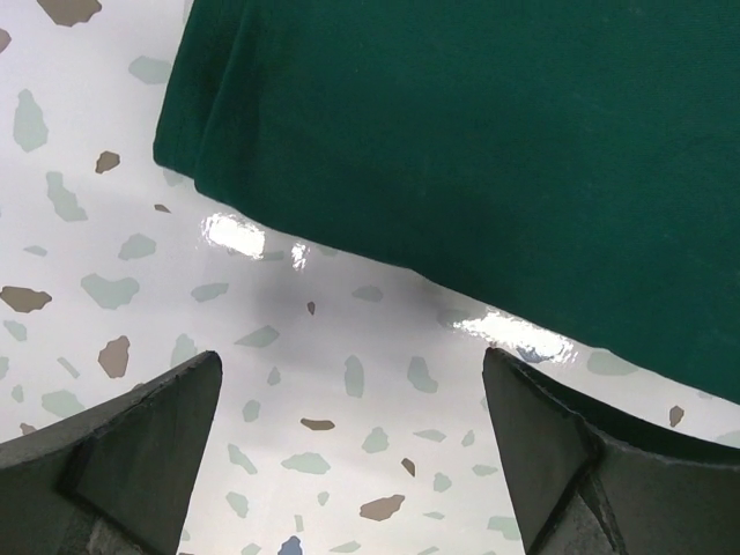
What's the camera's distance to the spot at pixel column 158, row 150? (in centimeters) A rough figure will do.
15cm
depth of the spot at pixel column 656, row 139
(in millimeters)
148mm
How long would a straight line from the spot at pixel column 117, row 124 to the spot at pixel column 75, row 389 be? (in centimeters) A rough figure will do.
11cm
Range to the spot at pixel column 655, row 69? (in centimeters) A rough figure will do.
14cm
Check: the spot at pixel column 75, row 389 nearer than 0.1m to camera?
no
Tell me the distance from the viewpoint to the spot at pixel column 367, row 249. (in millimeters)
162mm
